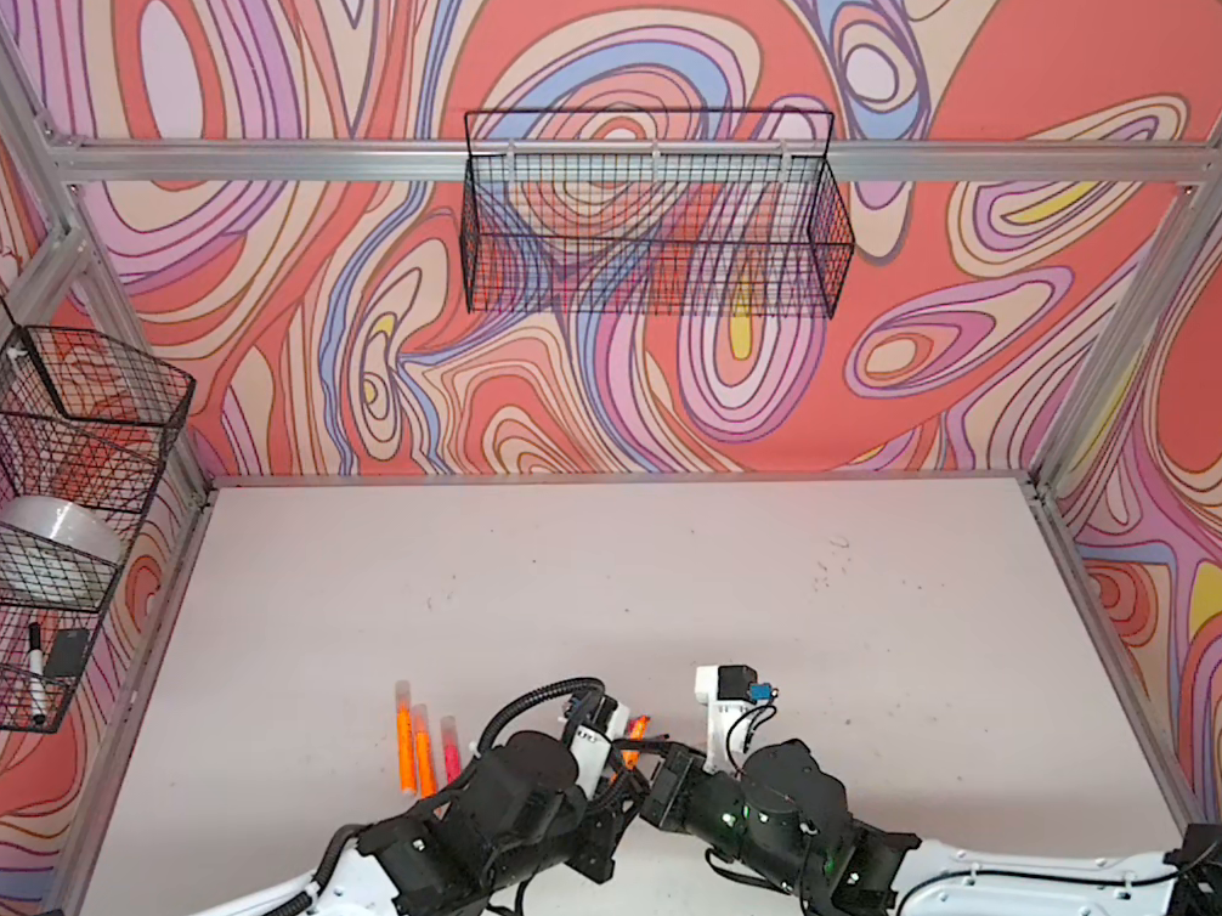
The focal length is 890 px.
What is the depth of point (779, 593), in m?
1.116
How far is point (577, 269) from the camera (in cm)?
104.5
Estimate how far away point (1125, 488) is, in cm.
112.7
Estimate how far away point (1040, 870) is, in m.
0.541
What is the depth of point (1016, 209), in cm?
99.8
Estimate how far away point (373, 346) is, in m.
1.122
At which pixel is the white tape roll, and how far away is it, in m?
(62, 531), 0.743 m
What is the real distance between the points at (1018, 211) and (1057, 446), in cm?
37.3
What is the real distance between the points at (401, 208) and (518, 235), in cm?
13.3
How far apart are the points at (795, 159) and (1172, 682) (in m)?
0.732
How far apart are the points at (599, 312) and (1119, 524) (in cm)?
71.6
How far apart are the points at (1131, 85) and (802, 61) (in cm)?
34.2
